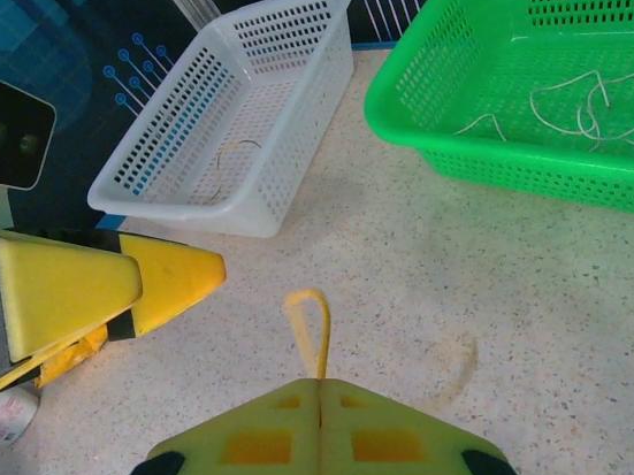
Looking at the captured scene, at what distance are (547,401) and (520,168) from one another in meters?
0.167

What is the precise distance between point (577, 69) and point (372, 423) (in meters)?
0.473

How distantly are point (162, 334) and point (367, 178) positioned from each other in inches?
11.29

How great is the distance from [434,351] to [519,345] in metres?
0.062

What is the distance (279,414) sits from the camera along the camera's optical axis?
76mm

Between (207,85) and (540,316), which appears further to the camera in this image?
(207,85)

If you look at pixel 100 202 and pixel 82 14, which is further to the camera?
pixel 82 14

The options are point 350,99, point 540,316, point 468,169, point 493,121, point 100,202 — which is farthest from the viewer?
point 350,99

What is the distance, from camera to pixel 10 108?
0.610ft

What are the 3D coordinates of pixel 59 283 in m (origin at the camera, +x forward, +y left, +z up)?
(0.127, 0.074, -0.013)

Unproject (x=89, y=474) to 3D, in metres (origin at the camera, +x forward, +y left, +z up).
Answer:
(0.445, 0.227, -0.237)

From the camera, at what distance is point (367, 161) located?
1.651 ft

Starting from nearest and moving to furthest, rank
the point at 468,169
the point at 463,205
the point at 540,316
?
the point at 540,316 < the point at 468,169 < the point at 463,205

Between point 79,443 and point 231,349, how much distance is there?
0.199 meters

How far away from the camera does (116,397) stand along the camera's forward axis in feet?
1.589

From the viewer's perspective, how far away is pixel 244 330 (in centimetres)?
45.3

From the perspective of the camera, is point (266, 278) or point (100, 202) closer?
point (266, 278)

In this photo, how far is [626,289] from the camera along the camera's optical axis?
0.314 metres

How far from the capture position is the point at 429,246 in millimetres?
407

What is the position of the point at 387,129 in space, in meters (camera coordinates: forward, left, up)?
(0.372, -0.058, 0.089)

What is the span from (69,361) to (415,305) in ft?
1.322

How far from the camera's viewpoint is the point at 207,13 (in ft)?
2.499

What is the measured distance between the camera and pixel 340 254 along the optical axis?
0.450 m
